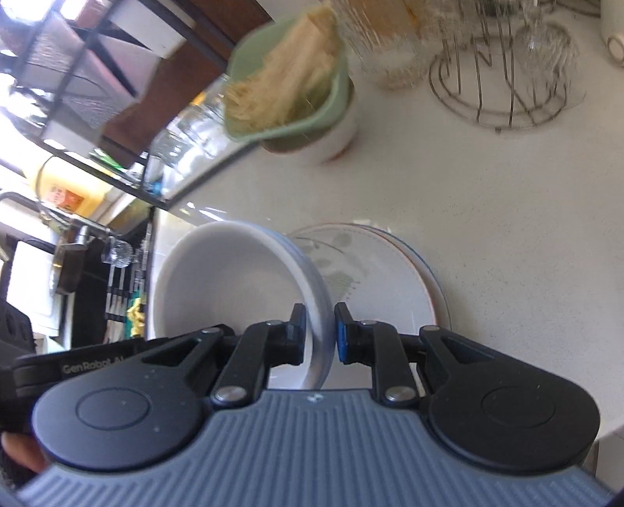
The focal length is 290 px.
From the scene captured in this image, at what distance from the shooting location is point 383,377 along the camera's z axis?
62mm

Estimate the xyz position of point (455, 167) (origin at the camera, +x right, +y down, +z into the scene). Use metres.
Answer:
(0.129, -0.067, 0.238)

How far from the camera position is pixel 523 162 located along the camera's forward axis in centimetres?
20.3

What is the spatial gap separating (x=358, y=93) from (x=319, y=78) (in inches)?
5.82

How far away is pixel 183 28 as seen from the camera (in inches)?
8.68

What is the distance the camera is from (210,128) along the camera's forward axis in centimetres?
42.8

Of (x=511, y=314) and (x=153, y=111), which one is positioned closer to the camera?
(x=511, y=314)

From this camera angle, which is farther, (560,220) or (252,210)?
(252,210)

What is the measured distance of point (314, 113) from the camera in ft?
0.77

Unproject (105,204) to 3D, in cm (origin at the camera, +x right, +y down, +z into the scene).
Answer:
(-64.1, -10.8, 70.4)

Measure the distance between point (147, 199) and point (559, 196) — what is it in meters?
0.57

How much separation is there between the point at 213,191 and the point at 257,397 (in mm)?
404

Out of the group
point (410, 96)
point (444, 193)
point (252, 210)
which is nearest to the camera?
point (444, 193)

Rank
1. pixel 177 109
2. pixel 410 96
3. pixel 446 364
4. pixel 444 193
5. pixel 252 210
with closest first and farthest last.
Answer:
pixel 446 364 → pixel 444 193 → pixel 410 96 → pixel 252 210 → pixel 177 109

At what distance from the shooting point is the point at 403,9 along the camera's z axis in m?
0.23

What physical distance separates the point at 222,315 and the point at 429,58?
13.70 inches

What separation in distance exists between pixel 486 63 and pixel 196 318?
1.265 ft

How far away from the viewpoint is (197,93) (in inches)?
14.61

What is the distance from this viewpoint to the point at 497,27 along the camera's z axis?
245 millimetres

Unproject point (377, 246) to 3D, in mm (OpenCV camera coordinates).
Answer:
(45, 5, 204)

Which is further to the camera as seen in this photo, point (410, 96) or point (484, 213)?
point (410, 96)

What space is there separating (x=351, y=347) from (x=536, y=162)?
238mm

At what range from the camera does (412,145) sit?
0.27 m
